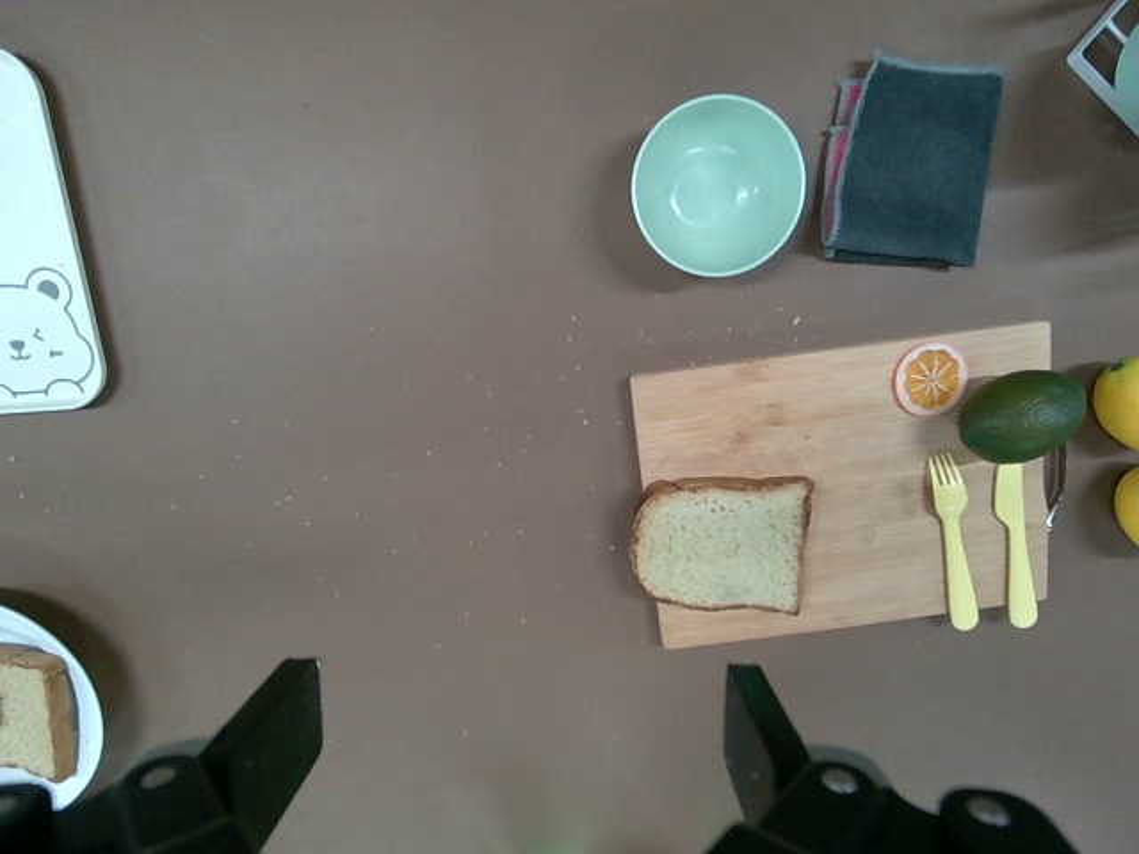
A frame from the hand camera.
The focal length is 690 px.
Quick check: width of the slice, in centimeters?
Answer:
14
